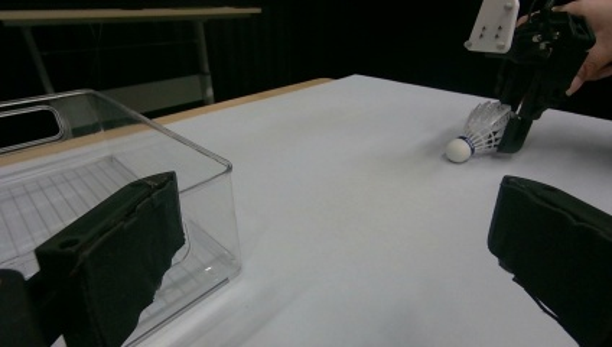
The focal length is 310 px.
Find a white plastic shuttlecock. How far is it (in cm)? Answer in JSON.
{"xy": [491, 113], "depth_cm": 35.0}
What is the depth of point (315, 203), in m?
0.28
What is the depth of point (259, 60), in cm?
202.5
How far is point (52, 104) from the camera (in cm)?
31.2
